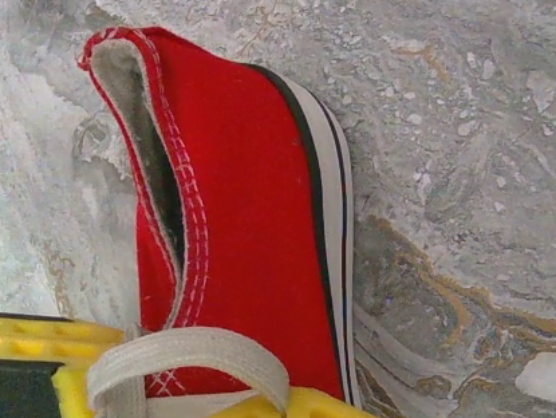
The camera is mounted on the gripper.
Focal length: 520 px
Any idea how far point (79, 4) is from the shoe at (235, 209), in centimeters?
About 19cm
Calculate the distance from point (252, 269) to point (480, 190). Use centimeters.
About 7cm
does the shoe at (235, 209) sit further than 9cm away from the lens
Yes
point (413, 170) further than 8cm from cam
Yes
